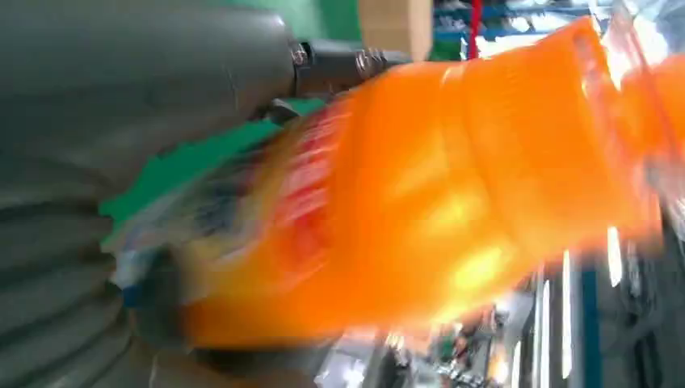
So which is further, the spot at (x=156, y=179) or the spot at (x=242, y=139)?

the spot at (x=242, y=139)

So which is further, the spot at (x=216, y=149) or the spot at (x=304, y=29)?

the spot at (x=304, y=29)

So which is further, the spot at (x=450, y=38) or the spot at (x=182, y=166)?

the spot at (x=450, y=38)

